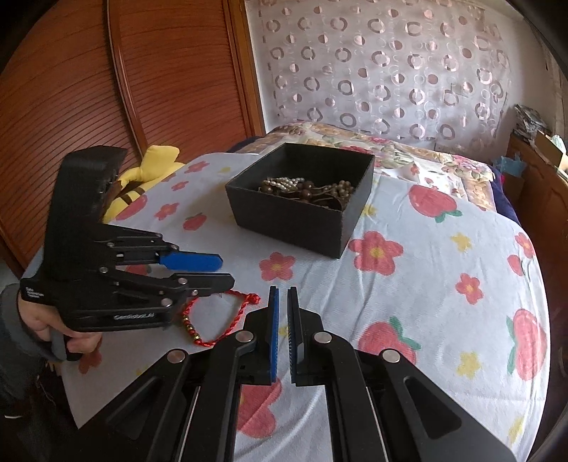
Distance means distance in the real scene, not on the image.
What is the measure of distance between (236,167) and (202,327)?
0.302m

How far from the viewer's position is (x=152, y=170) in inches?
23.94

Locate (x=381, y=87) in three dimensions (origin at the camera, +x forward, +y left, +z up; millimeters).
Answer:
(1392, -834, 1292)

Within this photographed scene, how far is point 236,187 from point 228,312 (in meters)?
0.119

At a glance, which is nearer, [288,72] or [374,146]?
[374,146]

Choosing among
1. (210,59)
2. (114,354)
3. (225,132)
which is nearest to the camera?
(114,354)

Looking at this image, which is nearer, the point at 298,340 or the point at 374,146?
the point at 298,340

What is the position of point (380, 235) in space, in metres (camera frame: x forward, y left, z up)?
(0.217, -0.104, 0.004)

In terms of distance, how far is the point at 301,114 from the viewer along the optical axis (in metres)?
1.939

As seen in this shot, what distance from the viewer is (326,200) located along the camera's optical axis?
22.8 cm

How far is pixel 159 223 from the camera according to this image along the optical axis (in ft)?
0.952

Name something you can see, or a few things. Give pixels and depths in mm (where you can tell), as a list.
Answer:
- bracelet (216,319)
- yellow plush toy (149,170): 604 mm
- wooden wardrobe (106,89)

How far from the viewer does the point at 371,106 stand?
1.562 metres

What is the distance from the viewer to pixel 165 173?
2.131ft

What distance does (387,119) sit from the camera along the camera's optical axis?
157.5 centimetres

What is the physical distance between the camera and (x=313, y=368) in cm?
6.8

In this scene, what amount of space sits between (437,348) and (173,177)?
0.503 m

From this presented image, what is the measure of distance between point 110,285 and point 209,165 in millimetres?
363
